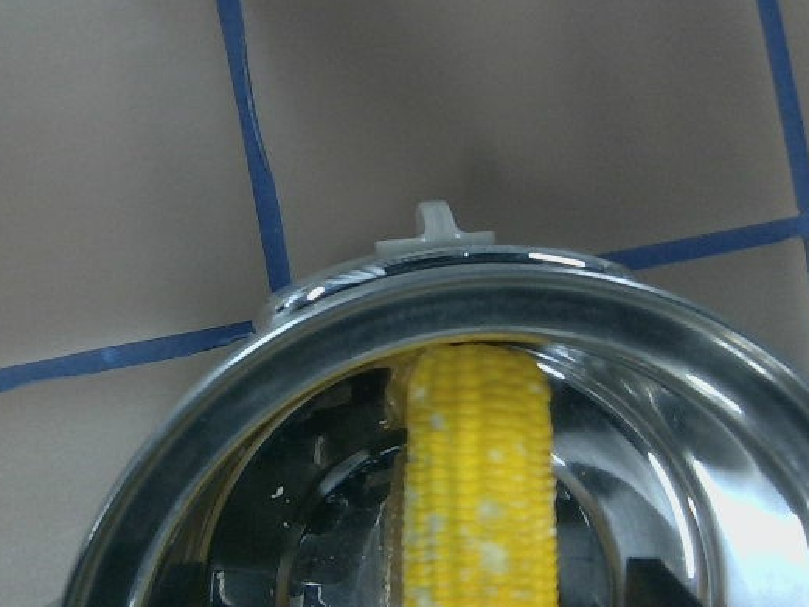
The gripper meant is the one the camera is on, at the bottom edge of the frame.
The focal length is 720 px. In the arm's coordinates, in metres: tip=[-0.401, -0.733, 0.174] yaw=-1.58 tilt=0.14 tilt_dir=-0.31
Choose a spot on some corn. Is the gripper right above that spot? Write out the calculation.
Corn: at (479, 541)
Where the gripper would land: (373, 479)
Gap right in the image: about 0.031 m
Gap up in the image: about -0.012 m
Image right, in the arm's axes = (cos(yaw), sin(yaw)) = (cos(-1.58), sin(-1.58)) = (-0.009, -1.000)
Image up, in the arm's axes = (-sin(yaw), cos(yaw)) = (1.000, -0.009)
Move = gap right * image right + gap up * image up = 0.031 * (-0.009, -1.000) + (-0.012) * (1.000, -0.009) = (-0.012, -0.031) m
New position = tip + move = (-0.401, -0.733) + (-0.012, -0.031) = (-0.413, -0.764) m
Length of the move = sqrt((-0.012)^2 + (-0.031)^2) = 0.033 m
Lined up (within 0.02 m)? 0.033 >= 0.02, so no
